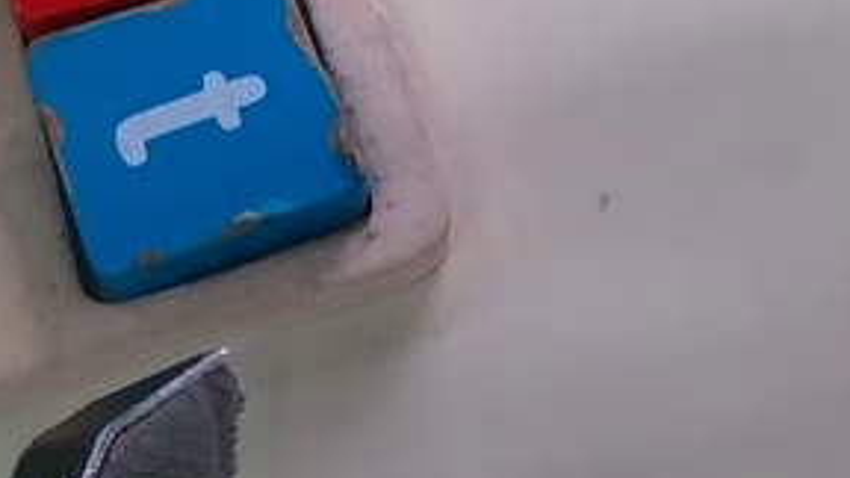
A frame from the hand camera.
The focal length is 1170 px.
The distance of the wooden tray seen at (7, 328) from the blue block seen at (193, 113) is about 3.1 cm.
The breadth of the blue block seen at (193, 113) is about 3.0 cm.
The blue block seen at (193, 113) lies at roughly 12.7 cm from the camera.
